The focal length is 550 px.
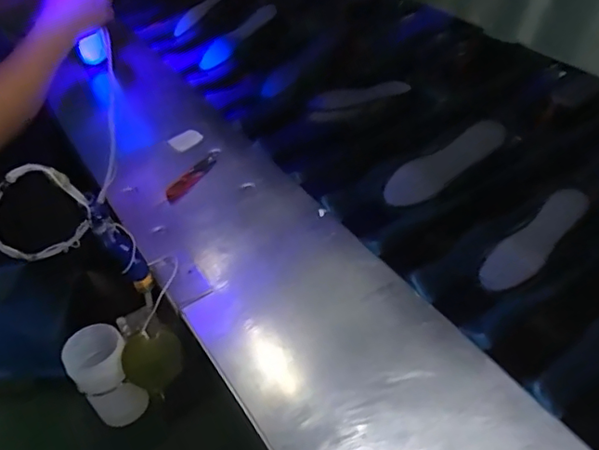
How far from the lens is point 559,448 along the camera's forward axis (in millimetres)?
488

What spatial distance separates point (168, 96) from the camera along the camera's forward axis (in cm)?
98.3

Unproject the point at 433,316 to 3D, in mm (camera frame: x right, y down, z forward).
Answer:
(147, 100, 598)

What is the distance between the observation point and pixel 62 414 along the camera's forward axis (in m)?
1.303

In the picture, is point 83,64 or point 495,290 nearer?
point 495,290

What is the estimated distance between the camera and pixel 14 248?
22.98 inches

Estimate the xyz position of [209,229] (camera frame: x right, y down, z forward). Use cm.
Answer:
(-11.9, 0.6, 72.1)

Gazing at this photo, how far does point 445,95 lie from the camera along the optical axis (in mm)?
982

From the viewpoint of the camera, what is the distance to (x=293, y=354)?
582mm

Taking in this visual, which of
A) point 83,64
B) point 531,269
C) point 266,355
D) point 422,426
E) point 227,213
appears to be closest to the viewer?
point 422,426

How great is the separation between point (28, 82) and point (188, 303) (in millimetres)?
418

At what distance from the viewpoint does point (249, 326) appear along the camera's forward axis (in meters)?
0.609

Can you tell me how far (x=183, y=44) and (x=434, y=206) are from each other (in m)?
0.746

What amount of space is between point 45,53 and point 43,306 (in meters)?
0.564

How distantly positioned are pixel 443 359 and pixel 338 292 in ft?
0.457

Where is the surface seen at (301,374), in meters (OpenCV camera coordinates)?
(0.002, 0.155, 0.566)

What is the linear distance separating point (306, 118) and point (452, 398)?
50.1cm

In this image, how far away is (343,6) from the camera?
3.840ft

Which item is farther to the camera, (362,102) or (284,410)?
(362,102)

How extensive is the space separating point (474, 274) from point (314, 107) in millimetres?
368

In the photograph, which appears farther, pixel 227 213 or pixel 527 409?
pixel 227 213

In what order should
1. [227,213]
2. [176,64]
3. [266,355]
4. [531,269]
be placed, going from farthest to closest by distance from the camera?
[176,64]
[227,213]
[531,269]
[266,355]

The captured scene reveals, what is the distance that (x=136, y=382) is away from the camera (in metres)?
0.661
